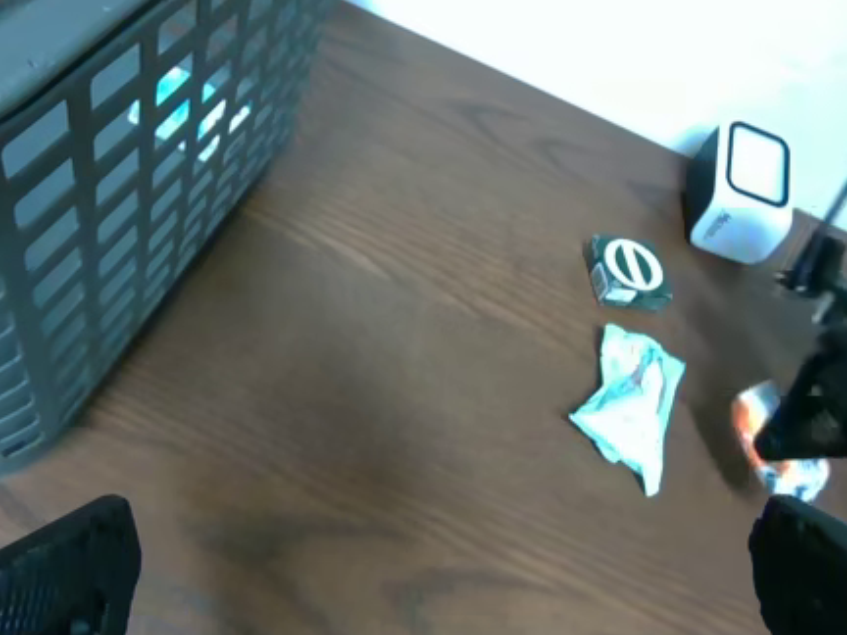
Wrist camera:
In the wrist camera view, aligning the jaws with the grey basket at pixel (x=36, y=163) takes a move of 114 mm to the left and 31 mm up.
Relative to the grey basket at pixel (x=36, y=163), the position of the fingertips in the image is lower.
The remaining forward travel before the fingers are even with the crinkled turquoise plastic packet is 295 mm.
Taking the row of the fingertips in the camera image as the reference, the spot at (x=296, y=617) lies below it.
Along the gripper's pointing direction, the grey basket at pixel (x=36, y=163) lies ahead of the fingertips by 108 mm.
